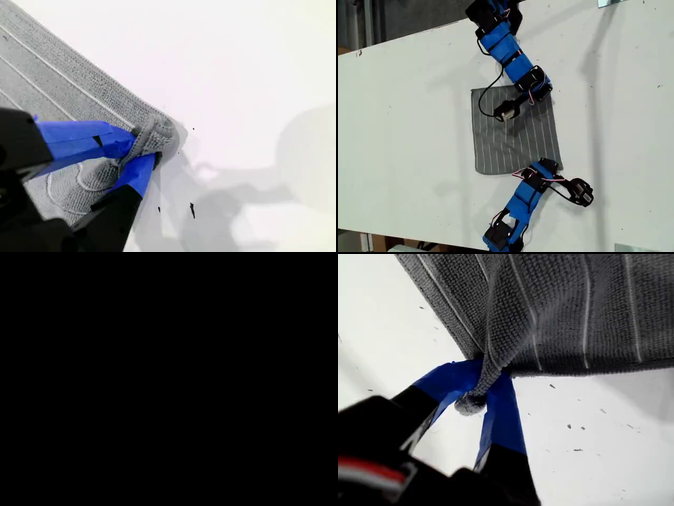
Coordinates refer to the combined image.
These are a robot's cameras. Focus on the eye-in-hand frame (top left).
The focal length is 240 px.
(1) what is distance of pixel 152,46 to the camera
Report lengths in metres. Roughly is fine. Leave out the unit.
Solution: 0.15
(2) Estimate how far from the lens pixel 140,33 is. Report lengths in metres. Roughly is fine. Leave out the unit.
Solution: 0.15
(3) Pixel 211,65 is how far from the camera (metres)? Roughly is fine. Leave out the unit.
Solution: 0.14
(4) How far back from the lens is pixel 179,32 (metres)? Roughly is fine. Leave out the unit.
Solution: 0.15
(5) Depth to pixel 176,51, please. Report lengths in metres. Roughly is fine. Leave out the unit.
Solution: 0.15
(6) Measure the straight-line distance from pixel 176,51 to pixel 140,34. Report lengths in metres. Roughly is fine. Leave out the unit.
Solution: 0.03
